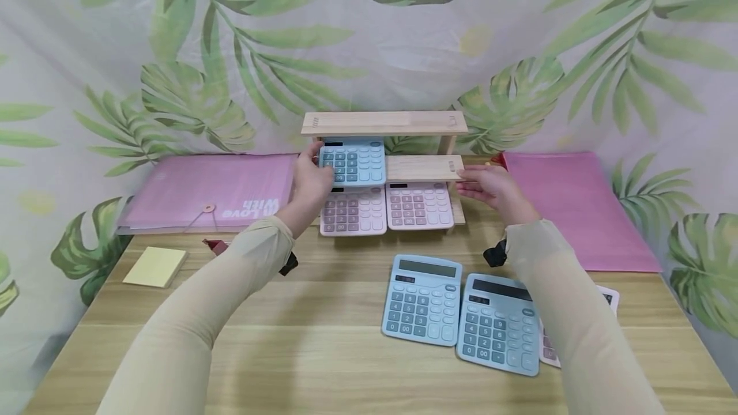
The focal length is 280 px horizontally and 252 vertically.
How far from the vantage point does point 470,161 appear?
70.2cm

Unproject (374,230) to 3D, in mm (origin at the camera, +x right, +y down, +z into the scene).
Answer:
(-13, 44, 496)

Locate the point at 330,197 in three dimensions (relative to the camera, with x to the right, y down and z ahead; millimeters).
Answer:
(-98, -23, 525)

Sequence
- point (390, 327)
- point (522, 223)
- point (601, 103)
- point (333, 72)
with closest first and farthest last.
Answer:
1. point (522, 223)
2. point (390, 327)
3. point (333, 72)
4. point (601, 103)

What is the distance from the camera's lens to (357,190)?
534 mm

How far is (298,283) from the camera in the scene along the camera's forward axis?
0.494 m

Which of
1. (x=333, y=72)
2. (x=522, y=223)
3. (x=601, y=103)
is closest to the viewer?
(x=522, y=223)

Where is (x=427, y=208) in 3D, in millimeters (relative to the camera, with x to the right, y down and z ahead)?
(84, 1, 517)

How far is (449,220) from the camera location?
0.507 m

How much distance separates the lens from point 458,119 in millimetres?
513

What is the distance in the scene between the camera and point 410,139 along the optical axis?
65.9 cm

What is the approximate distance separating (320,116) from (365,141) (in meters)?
0.096

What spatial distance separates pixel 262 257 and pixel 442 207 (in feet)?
1.054

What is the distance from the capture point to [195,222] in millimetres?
567

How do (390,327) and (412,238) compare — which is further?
(412,238)

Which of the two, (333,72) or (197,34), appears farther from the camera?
(333,72)

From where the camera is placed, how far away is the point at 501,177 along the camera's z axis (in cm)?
44.5

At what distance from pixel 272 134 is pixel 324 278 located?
36.5 cm

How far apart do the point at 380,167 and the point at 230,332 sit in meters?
0.392

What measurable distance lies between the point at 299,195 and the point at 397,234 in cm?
23.5

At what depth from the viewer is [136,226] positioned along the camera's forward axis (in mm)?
563

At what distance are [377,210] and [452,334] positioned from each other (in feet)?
0.845

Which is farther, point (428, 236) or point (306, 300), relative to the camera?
point (428, 236)
